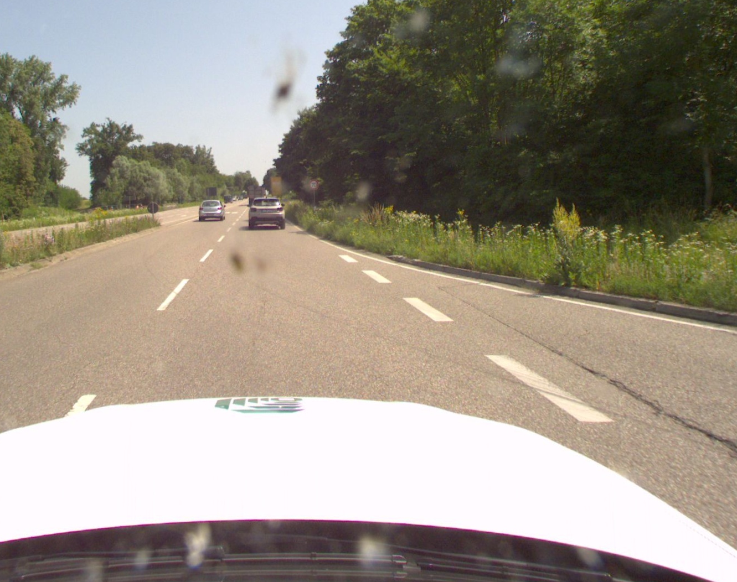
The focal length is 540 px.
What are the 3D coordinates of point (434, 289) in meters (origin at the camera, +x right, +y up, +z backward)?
(0.98, 0.07, -9.42)

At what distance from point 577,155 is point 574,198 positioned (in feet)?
4.41

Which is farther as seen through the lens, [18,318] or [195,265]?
[195,265]

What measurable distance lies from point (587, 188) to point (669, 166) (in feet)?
7.07

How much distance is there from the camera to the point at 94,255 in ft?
45.3

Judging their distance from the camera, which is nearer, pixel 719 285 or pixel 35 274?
pixel 719 285

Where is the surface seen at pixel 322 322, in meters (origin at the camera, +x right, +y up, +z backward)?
(-0.64, -0.38, -7.02)

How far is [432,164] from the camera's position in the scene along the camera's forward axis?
1143 inches

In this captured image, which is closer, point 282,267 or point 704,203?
point 282,267

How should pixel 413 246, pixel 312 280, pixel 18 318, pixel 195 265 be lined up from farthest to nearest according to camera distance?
pixel 413 246
pixel 195 265
pixel 312 280
pixel 18 318

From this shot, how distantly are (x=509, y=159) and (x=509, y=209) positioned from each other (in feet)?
6.37

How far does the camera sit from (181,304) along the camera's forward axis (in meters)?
7.62

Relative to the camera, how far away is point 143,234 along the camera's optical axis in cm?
2148

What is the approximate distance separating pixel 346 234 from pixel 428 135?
7526 mm

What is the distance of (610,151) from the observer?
60.3 ft

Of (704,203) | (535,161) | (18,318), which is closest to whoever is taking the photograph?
(18,318)

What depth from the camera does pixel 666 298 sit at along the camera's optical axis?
27.3 feet

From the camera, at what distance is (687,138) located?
54.9 ft

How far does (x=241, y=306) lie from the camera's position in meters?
7.60

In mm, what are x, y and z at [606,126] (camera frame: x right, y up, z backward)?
(7020, 5032, -17721)

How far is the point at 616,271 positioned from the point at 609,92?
11.5 meters

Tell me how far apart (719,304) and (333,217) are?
15781mm

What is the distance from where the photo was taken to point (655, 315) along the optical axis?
798 centimetres
